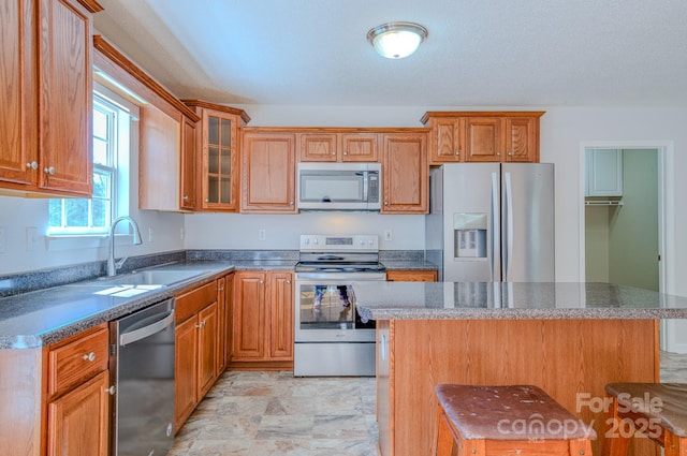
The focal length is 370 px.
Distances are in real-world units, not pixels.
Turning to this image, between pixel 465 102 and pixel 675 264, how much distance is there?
8.53ft

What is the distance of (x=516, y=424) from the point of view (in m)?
1.09

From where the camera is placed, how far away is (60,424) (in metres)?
1.18

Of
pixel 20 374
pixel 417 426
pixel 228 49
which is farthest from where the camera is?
pixel 228 49

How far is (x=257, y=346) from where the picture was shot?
314cm

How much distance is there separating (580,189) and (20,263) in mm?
4332

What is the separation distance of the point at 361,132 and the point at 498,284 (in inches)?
78.8

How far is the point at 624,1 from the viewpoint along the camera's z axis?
77.5 inches

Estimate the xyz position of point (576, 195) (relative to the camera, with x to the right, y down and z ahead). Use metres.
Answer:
(2.30, -0.32, 3.69)

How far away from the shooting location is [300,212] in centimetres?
344

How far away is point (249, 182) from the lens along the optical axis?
133 inches

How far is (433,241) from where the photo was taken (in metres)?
3.39

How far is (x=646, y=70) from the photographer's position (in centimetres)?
284

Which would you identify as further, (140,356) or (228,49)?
(228,49)

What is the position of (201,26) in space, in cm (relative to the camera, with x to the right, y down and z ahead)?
(-83, -118, 220)

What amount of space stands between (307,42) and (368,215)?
5.73 ft

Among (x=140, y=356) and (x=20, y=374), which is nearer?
(x=20, y=374)

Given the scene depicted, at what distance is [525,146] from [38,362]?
3.58m

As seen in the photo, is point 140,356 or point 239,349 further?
point 239,349

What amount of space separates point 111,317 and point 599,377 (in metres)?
1.98

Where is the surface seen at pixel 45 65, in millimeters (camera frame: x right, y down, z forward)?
(-1119, -609, 1407)

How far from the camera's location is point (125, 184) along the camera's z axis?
8.70 ft

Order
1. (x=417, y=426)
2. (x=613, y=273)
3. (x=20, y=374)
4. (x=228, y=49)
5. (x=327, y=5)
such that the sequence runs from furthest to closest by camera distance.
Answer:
(x=613, y=273), (x=228, y=49), (x=327, y=5), (x=417, y=426), (x=20, y=374)
